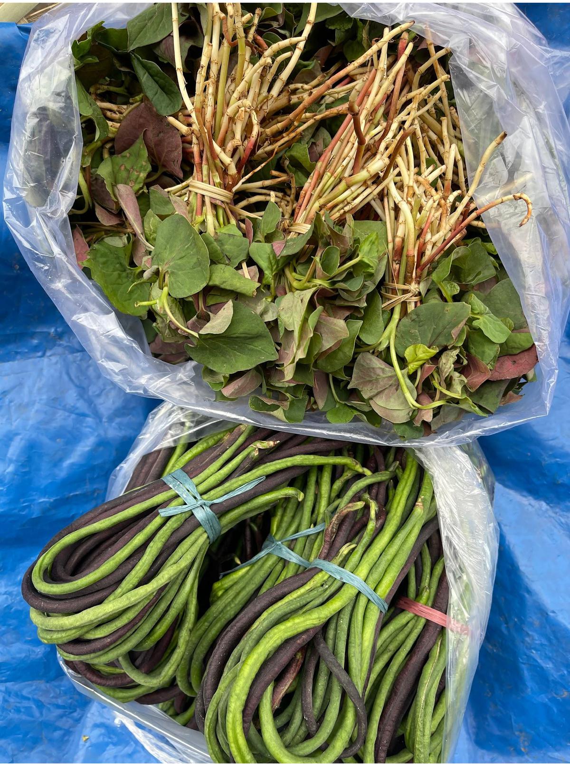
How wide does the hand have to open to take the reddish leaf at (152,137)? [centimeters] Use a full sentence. The physical width of the reddish leaf at (152,137) comes out to 3.5 centimeters.
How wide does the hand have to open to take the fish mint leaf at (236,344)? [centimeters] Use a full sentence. The physical width of the fish mint leaf at (236,344) comes out to 4.6 centimeters.
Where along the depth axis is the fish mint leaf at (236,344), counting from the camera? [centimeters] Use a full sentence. The depth of the fish mint leaf at (236,344) is 40.4 centimeters.
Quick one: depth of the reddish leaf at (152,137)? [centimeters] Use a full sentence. In this image, the depth of the reddish leaf at (152,137) is roughly 43.4 centimeters.
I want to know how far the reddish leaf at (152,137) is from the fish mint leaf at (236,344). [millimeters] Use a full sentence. distance from the reddish leaf at (152,137) to the fish mint leaf at (236,344) is roughly 143 millimeters
